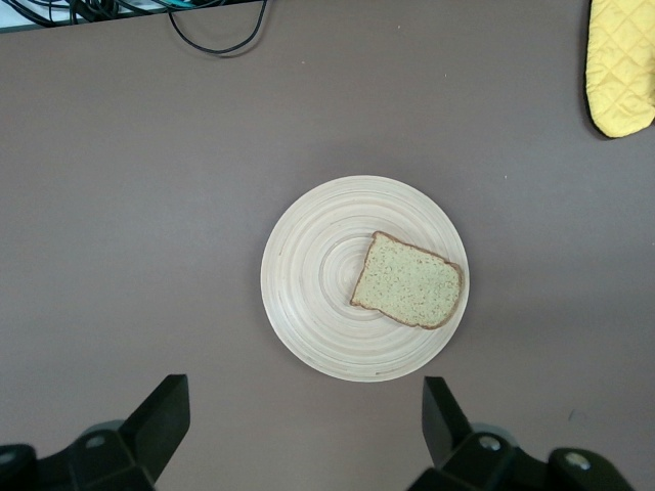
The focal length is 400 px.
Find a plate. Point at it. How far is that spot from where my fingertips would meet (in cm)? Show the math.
Where the fingertips would meet: pixel (305, 399), depth ≈ 16.4 cm
Plate: pixel (317, 246), depth ≈ 60.4 cm
Forward = object depth − fingertip depth = 60.4 − 16.4 = 44.0 cm
Right of the fingertips ≈ -0.9 cm
Down from the fingertips ≈ -6.8 cm
Total distance = √(forward² + right² + down²) = √(44.0² + (-0.9)² + (-6.8)²) = 44.5 cm
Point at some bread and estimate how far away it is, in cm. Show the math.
Location: (405, 281)
Edge pixels: (364, 267), (458, 302)
Size in pixels = √((458 − 364)² + (302 − 267)²) = 100 px
Actual size ≈ 14.2 cm
Depth = focal length × actual size / size in pixels = 400 × 14.2 / 100 = 56.8 cm
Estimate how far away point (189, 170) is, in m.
0.624
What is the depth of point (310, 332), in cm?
60.6
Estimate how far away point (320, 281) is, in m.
0.609
